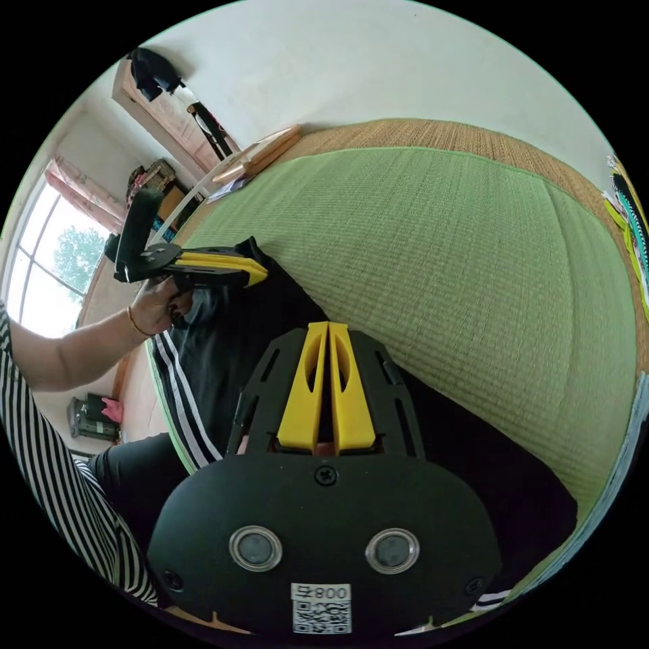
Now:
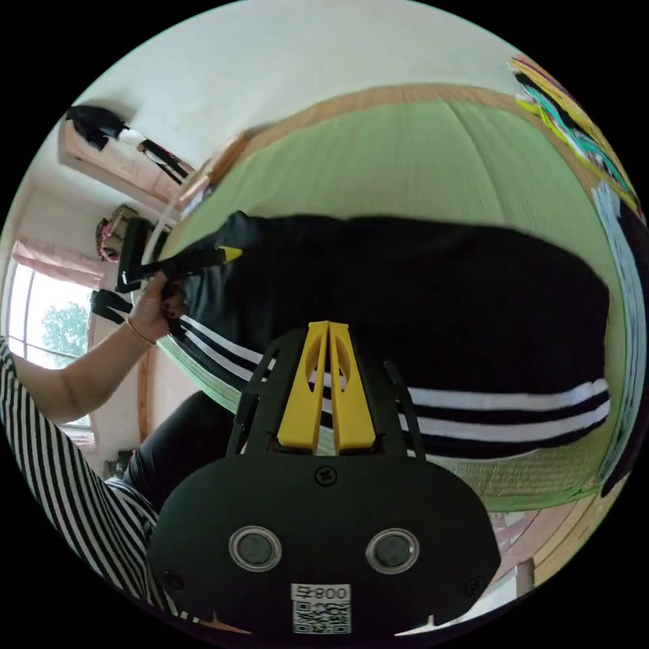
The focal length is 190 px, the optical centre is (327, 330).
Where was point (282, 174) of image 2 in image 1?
[319, 209]
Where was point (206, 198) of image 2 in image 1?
[235, 191]
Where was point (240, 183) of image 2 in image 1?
[272, 192]
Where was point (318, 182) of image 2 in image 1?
[356, 253]
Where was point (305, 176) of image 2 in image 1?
[345, 230]
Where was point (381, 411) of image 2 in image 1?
on the gripper
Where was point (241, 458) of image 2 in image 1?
on the gripper
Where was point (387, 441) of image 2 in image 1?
on the gripper
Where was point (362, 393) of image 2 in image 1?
on the gripper
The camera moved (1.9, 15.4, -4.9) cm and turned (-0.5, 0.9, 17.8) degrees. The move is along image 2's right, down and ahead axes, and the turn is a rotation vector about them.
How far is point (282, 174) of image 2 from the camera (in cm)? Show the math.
In image 1: (319, 209)
Lens distortion: too large to triangulate
Depth ≈ 33.3 cm
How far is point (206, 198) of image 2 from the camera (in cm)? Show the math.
In image 1: (235, 191)
Lens distortion: too large to triangulate
Depth ≈ 57.5 cm
